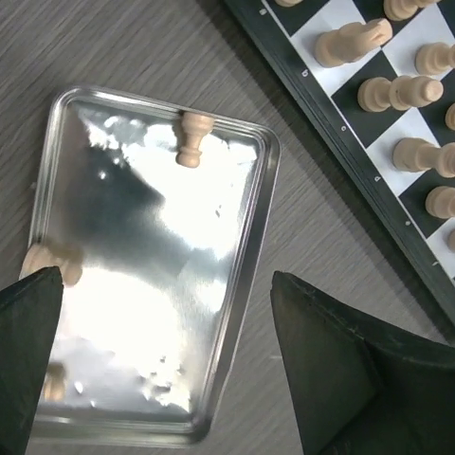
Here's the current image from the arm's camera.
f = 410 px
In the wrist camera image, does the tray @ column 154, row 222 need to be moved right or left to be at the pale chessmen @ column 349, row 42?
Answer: right
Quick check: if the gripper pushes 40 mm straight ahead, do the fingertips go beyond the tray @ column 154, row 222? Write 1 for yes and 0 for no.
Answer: 0
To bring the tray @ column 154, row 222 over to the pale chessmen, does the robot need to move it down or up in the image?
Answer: up
